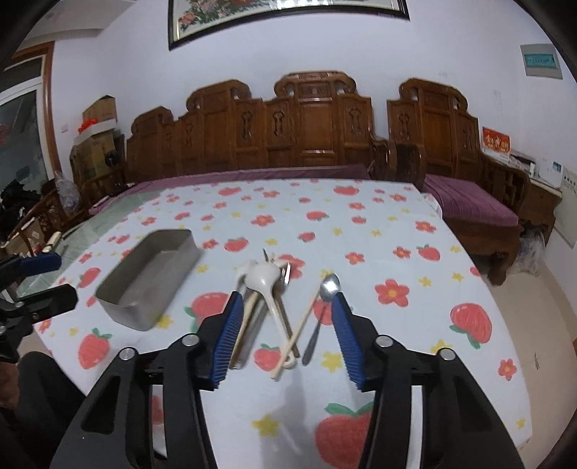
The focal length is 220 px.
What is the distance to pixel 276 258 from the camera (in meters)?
0.39

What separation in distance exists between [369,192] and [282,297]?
46.6cm

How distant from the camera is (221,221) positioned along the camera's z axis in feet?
1.76

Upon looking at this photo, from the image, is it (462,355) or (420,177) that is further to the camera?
(420,177)

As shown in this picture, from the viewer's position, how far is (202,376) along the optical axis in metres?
0.06

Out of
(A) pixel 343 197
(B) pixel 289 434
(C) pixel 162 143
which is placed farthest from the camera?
(C) pixel 162 143

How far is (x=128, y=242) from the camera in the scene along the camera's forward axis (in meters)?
0.50

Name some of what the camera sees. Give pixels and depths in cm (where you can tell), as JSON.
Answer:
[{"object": "utensils", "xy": [263, 279], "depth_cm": 30.6}, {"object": "tray", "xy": [148, 278]}, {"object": "metal spoon", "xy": [325, 307], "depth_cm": 29.4}]

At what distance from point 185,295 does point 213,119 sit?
4.813ft

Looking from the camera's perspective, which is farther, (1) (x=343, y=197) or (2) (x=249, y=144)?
(2) (x=249, y=144)

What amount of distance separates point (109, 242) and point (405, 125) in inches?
62.78

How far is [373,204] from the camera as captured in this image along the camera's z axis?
1.820ft

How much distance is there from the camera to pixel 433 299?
0.27 metres

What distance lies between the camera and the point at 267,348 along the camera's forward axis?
24.6cm

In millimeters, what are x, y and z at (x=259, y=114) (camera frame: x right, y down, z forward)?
(-184, -851, 1291)

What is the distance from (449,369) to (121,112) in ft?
8.49

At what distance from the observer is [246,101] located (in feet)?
4.17

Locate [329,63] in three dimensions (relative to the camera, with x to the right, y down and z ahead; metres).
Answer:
(0.267, -1.151, 1.056)
